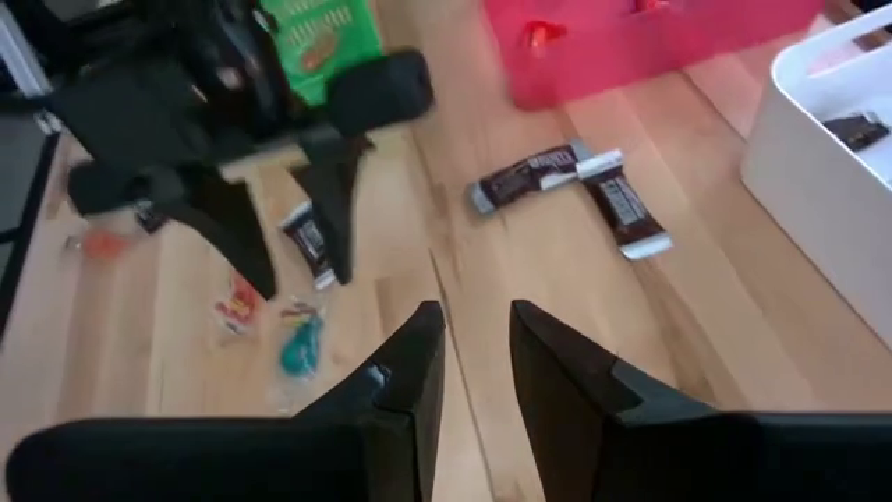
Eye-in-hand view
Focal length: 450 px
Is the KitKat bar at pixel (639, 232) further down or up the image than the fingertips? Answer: Up
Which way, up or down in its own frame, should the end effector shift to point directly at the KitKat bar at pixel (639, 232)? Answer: Down
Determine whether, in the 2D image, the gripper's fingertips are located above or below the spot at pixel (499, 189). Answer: Below
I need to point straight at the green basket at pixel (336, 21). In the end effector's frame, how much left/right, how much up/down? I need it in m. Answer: 0.118 m left, then 0.109 m up
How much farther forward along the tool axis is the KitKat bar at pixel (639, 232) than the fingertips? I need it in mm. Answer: 177 mm
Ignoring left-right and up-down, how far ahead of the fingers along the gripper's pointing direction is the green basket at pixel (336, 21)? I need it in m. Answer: 0.404 m
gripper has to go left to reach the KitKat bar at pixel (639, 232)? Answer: No
